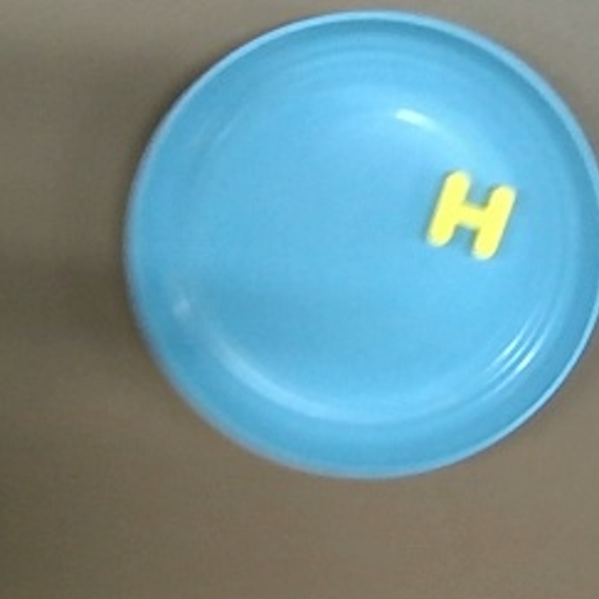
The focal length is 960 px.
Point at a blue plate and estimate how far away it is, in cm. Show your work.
Pixel: (368, 230)
Edge pixels: (367, 13), (367, 476)
Span in the image = 476 − 13 = 463 px
Actual span ≈ 19.7 cm
Distance = focal length × actual span / span in the image = 960 × 19.7 / 463 = 40.8 cm
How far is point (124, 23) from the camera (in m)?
0.38
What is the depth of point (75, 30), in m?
0.38
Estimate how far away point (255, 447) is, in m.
0.42
